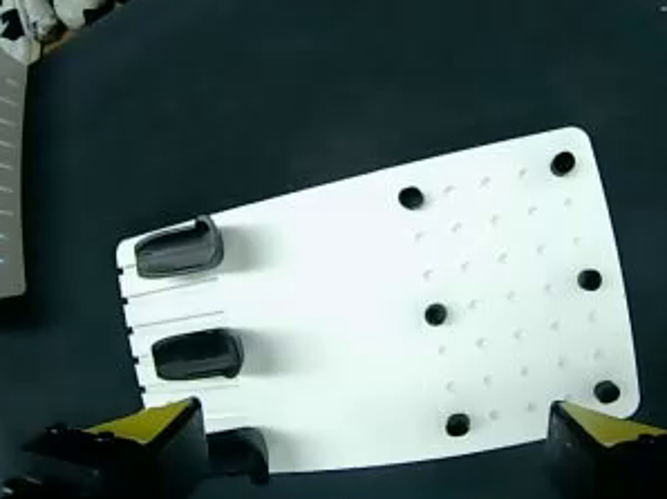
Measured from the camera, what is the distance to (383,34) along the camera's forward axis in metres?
0.258

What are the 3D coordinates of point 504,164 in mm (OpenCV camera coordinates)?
(88, -44, 229)

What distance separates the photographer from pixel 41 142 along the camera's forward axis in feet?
1.133

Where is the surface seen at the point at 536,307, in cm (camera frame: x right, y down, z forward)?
(10.2, 3.0, 22.1)

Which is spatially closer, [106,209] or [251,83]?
[251,83]

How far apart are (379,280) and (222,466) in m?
0.131

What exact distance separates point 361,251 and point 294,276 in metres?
0.040

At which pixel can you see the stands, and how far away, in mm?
(200,352), 241 mm

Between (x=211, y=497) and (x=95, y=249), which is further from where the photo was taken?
(x=95, y=249)

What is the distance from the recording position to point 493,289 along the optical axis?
0.228m

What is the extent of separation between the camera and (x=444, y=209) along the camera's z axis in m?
0.237

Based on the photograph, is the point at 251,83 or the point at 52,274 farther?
the point at 52,274

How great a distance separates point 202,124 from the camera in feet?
0.957

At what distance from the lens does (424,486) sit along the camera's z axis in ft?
0.793

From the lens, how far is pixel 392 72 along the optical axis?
0.255 metres

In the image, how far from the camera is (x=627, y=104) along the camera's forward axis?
0.215 meters

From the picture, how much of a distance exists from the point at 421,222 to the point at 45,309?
1.000 feet

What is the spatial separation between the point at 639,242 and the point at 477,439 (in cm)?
13.6
